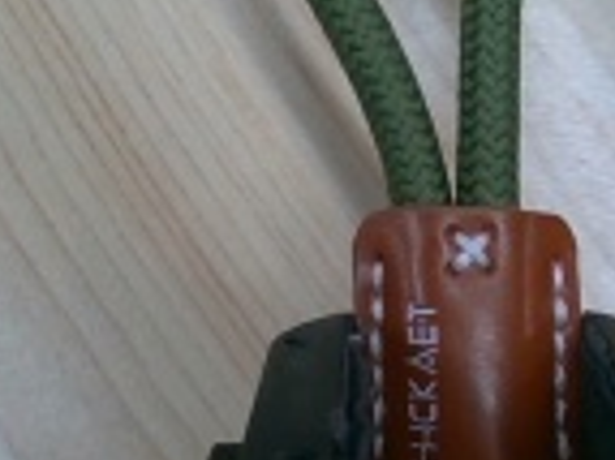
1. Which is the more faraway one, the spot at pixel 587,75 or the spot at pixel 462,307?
The spot at pixel 587,75 is deeper.
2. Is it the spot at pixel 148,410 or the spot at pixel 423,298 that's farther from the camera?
The spot at pixel 148,410 is deeper.
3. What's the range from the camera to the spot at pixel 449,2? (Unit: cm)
13.8 cm, roughly.
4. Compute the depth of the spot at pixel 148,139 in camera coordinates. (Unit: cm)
I'd estimate 14.3 cm.
